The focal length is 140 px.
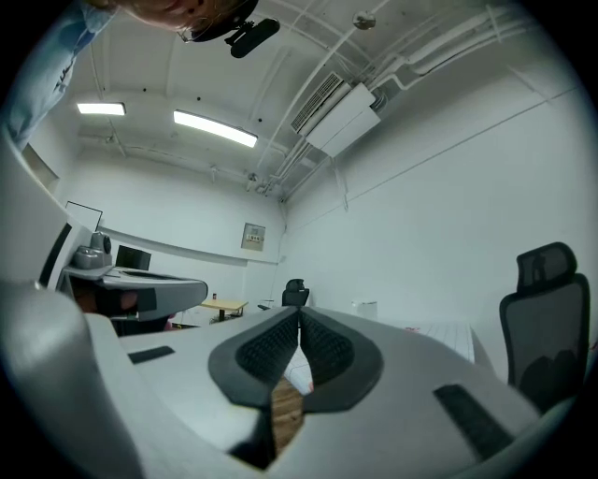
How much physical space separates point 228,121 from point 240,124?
0.181 metres

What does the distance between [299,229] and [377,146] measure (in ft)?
5.139

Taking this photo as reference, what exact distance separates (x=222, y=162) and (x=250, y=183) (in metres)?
0.653

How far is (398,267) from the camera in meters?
0.891

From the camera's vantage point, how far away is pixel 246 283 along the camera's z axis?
2436 mm

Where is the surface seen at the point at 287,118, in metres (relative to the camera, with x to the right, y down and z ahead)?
(-0.173, -1.539, 1.512)

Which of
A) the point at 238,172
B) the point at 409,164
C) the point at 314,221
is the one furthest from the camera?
the point at 238,172

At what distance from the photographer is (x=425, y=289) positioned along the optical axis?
27.44 inches

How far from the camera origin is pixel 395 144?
1.001m

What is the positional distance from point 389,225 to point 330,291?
901 mm

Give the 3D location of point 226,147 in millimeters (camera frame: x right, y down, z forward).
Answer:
(-1200, -1457, 1915)

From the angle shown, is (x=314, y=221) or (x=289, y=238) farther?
(x=289, y=238)

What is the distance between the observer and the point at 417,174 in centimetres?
83.2

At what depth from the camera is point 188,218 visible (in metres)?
2.106

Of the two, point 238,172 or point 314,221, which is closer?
point 314,221

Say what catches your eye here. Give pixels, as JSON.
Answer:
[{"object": "kettle", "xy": [365, 308]}]

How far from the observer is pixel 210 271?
7.170 ft

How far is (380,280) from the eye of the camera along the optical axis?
3.294ft
